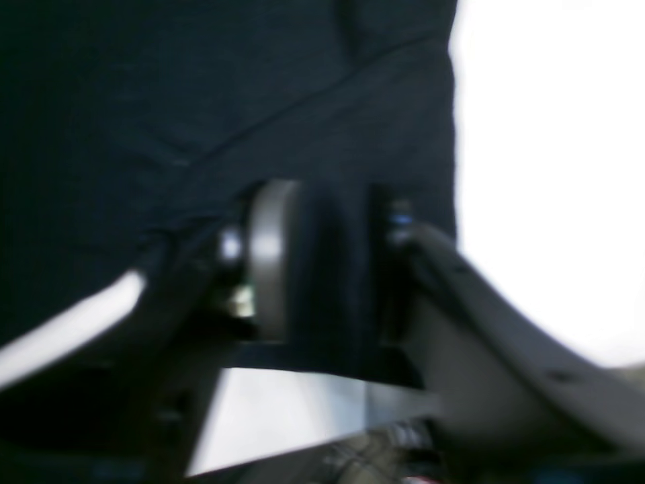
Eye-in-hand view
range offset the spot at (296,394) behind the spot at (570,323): 4.2 cm
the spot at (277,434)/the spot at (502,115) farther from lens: The spot at (277,434)
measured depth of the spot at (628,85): 14.9 cm
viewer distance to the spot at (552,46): 15.9 cm
